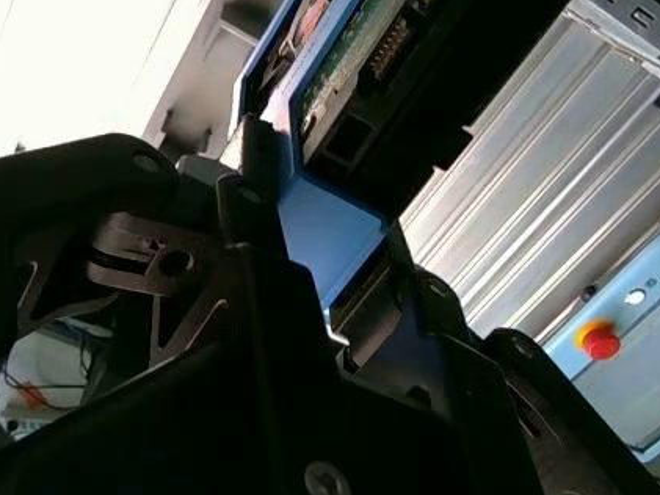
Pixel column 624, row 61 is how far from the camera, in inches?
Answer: 19.4 in
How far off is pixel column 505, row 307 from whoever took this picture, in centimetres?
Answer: 62.2 cm
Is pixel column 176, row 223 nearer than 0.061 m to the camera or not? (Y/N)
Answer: N
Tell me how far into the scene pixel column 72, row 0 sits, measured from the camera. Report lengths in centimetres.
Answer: 42.6 cm
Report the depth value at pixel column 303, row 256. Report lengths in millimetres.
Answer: 138 mm
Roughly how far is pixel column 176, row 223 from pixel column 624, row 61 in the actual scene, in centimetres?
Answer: 48.2 cm
